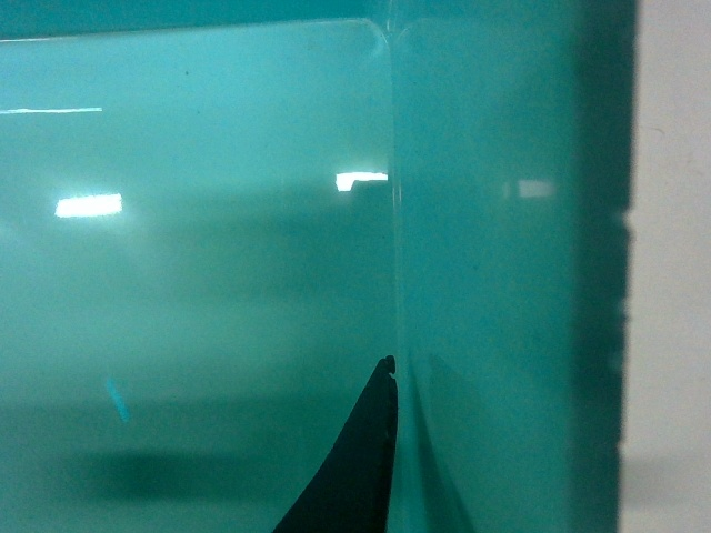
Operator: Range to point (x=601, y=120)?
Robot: 3.4 in
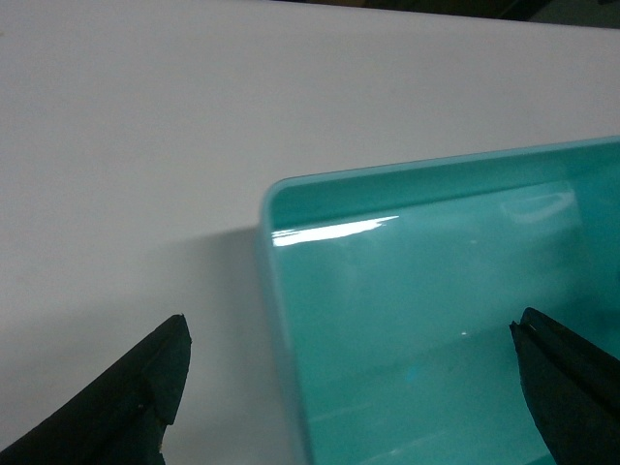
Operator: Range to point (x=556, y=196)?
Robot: 14.1 in
